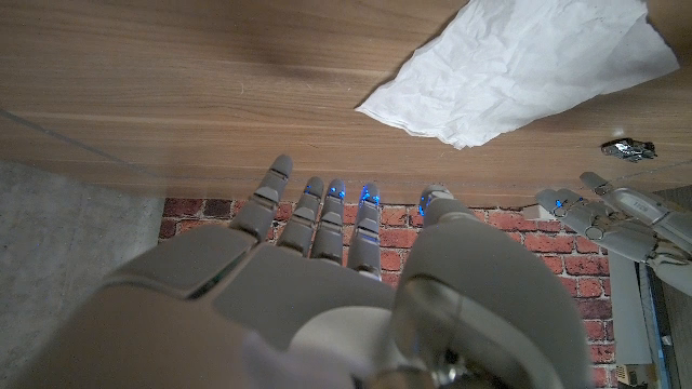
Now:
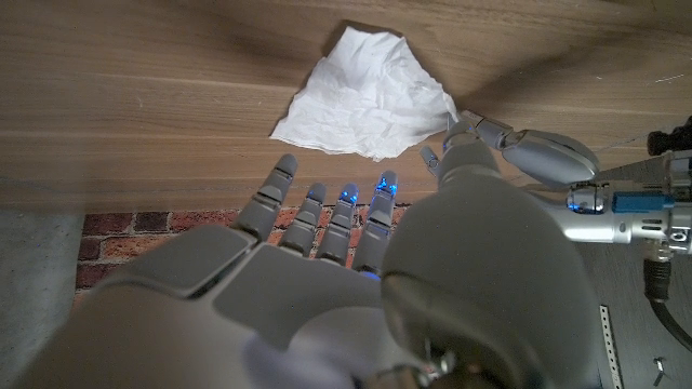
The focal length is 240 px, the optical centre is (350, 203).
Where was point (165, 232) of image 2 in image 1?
[229, 219]
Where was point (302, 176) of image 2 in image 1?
[362, 170]
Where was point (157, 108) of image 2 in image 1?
[254, 95]
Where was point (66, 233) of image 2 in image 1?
[150, 214]
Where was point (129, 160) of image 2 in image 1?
[215, 147]
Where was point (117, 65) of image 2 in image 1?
[234, 51]
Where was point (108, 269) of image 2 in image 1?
hidden
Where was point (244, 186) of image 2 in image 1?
[305, 178]
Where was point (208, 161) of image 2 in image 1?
[281, 151]
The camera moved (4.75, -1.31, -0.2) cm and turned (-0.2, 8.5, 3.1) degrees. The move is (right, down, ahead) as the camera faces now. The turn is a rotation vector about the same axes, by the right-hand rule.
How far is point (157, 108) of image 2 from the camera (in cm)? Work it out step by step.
In image 1: (254, 95)
Lens distortion: small, but non-square pixels can throw off triangulation
Estimated depth ~ 23.4 cm
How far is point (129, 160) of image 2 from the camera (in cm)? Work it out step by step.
In image 1: (215, 147)
Lens distortion: small
Without the rotation = (215, 147) rotated by (0.2, -8.5, -3.1) degrees = (160, 149)
Disparity in x = 160 - 129 = 31 px
Pixels from centre = 160 - 350 = -190 px
Depth = (focal length * move right - pixels from centre * move ahead) / disparity = (240 * 4.75 - (-190) * (-0.2)) / 31 = (1140 - 38) / 31 = 1102 / 31 = 35.5 cm
